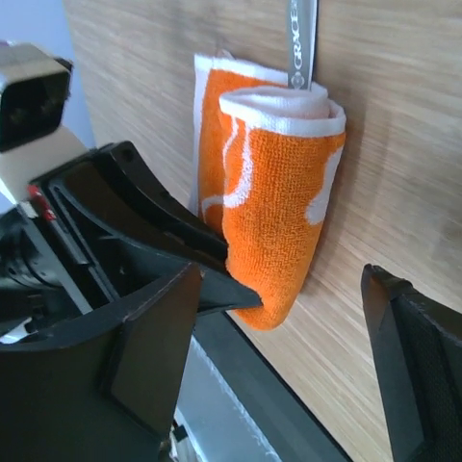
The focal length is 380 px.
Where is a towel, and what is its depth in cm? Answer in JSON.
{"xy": [270, 139], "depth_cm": 15.0}
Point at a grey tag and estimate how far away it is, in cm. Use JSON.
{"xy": [298, 38], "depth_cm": 16.9}
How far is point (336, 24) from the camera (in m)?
0.152
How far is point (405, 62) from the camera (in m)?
0.133
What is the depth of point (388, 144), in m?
0.151
